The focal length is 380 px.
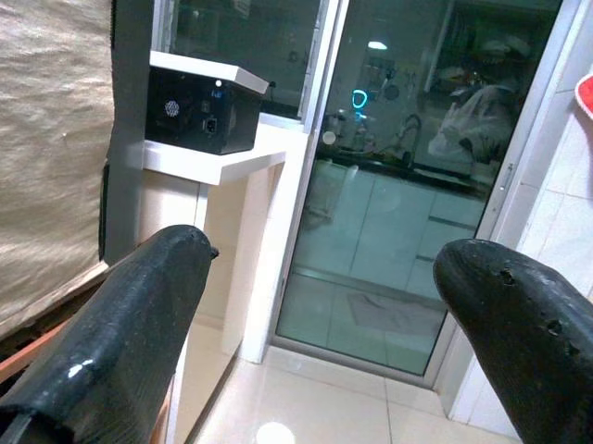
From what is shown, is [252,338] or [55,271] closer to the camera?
[55,271]

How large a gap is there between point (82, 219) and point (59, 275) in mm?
62

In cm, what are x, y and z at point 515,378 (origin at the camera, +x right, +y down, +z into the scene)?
(4.4, 3.2, 7.3)

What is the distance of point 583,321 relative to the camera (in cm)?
6.2

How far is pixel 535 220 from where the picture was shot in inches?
35.29

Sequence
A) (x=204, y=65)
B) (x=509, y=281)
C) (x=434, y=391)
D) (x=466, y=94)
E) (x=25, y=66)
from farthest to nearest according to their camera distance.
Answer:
(x=434, y=391) → (x=466, y=94) → (x=204, y=65) → (x=25, y=66) → (x=509, y=281)

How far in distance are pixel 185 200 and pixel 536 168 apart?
83.1 cm

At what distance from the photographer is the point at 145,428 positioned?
0.07 metres

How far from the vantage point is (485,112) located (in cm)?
101.3

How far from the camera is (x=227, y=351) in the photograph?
1043mm

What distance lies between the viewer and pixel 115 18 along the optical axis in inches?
15.18

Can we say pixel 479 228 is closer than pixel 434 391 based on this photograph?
Yes

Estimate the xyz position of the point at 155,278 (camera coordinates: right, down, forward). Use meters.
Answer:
(-0.027, 0.011, 0.071)

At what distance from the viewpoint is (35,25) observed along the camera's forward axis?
0.30 meters

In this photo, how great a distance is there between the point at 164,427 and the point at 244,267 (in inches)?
15.96

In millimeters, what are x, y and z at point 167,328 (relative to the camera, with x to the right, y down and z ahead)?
(-25, 22, 73)

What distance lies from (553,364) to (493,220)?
3.485ft

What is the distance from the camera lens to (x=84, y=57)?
35.3 centimetres

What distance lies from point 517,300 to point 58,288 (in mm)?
430

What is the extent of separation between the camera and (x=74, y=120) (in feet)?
1.17

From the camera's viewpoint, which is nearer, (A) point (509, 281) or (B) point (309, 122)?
(A) point (509, 281)

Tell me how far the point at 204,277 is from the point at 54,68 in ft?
1.07

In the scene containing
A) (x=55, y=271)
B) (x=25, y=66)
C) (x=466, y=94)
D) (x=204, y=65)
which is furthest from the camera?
(x=466, y=94)
